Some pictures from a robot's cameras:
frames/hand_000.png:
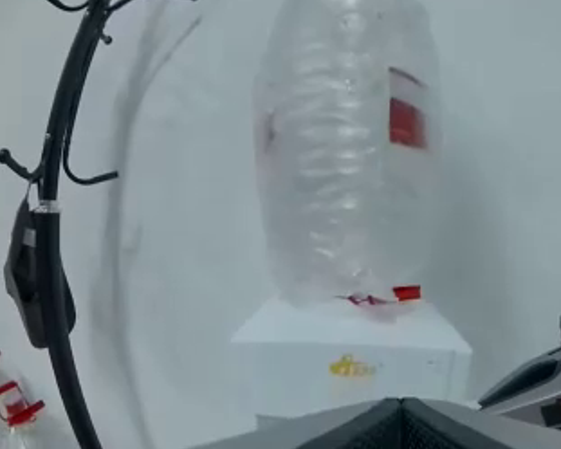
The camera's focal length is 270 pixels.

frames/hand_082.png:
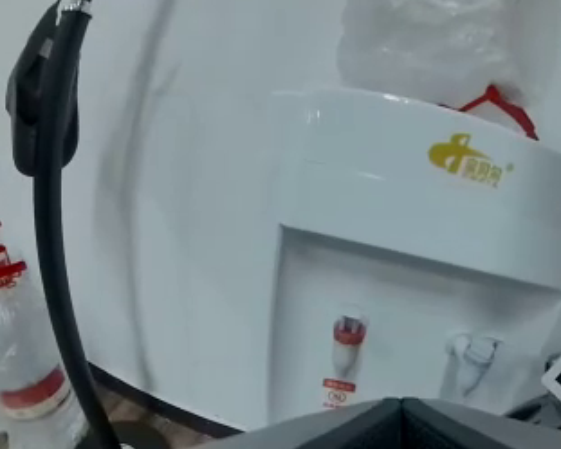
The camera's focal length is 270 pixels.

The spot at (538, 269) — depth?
Roughly 0.149 metres from the viewpoint.
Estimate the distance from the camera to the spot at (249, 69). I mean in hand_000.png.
Maybe 0.650 metres.
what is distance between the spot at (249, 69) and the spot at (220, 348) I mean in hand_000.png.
I get 0.648 metres.
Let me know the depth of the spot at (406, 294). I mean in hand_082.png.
I'd say 0.212 metres.
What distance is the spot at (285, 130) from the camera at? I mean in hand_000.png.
The spot at (285, 130) sits about 0.358 metres away.
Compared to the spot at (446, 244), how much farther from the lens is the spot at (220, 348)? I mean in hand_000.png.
My estimate is 0.130 metres.
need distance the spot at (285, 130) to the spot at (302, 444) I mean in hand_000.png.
Approximately 0.345 metres.
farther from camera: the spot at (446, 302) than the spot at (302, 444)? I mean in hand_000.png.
yep
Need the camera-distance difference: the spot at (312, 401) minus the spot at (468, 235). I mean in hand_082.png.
Roughly 0.105 metres farther from the camera.
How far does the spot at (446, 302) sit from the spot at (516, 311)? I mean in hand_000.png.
That's roughly 0.188 metres.
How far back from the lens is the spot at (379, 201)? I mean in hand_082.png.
The camera is 0.191 metres from the spot at (379, 201).
